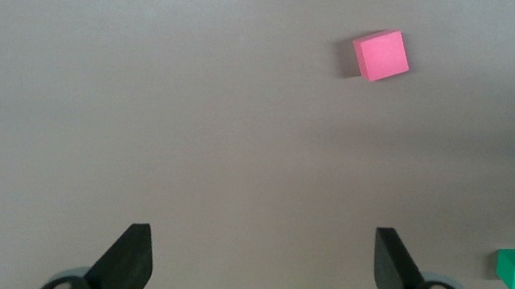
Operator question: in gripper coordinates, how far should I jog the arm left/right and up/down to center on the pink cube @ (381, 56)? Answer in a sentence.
Move 14.3 centimeters right and 9.8 centimeters up.
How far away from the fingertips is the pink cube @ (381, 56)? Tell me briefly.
42.6 centimeters.
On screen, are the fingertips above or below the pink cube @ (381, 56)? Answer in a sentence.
In the 2D image, the fingertips are below the pink cube @ (381, 56).
